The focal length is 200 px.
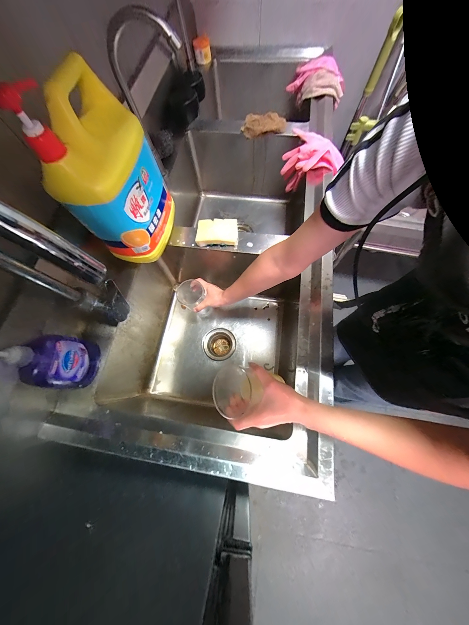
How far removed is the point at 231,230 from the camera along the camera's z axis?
53.3cm

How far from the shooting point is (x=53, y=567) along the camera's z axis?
250 millimetres

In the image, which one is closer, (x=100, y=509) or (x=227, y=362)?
(x=100, y=509)

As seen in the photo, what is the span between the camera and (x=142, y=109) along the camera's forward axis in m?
0.602

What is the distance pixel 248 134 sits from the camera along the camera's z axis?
2.175 feet

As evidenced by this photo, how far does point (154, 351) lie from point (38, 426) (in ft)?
1.056

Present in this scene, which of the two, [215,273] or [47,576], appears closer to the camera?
[47,576]

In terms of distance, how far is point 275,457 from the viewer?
0.378m

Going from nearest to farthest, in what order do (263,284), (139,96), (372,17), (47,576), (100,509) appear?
1. (47,576)
2. (100,509)
3. (263,284)
4. (139,96)
5. (372,17)

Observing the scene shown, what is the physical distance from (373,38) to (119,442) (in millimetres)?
1848

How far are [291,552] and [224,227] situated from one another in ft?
4.873

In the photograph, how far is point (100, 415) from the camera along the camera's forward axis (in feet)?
1.361

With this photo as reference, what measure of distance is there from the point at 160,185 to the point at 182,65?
653 millimetres

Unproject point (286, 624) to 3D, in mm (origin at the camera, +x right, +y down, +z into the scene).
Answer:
(225, 1345, 878)

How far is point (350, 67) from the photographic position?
1.019 m

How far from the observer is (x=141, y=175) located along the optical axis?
1.268 feet

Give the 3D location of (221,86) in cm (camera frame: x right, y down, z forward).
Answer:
(-5.6, -99.1, 89.4)

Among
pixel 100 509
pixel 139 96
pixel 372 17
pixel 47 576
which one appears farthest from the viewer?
pixel 372 17

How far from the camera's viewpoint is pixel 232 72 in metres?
0.885

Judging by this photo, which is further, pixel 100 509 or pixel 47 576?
pixel 100 509

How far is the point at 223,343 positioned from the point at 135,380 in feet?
1.040

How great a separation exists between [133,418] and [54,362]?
17.9cm

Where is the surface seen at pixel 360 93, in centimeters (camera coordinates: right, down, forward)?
(68.6, -119.2, 111.2)
